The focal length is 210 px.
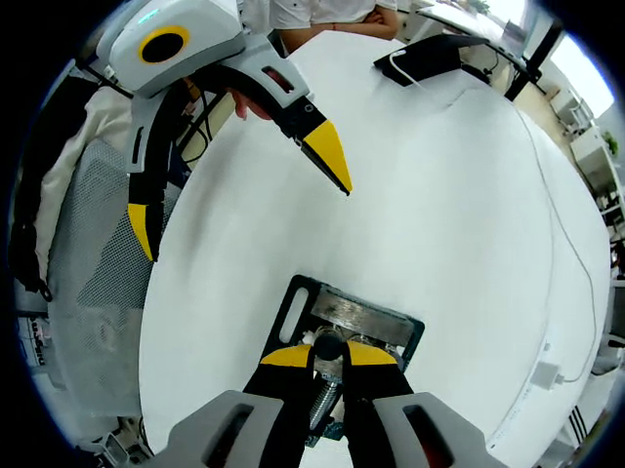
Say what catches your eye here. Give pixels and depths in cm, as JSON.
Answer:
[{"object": "dark rubber stopper", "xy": [328, 344], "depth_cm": 11.7}]

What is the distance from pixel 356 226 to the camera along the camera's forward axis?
0.20m

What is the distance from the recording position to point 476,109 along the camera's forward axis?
22.3cm

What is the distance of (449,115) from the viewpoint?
220mm

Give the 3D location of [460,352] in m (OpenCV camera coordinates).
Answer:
(0.151, 0.117, 0.170)

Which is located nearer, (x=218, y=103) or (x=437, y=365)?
(x=437, y=365)

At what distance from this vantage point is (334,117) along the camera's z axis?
0.22 m

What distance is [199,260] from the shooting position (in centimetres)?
20.0

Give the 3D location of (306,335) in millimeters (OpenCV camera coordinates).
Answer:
(-13, 67, 146)

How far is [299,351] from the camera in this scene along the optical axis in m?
0.09

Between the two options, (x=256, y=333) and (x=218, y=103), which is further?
(x=218, y=103)

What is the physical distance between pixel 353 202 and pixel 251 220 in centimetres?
10.5

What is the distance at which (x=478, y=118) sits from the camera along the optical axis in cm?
21.9

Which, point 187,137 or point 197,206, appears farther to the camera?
point 187,137

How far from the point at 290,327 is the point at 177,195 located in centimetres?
22.5

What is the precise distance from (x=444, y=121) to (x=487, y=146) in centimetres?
7.9

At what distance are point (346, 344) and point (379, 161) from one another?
0.615 ft

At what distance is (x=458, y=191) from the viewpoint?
0.20 metres
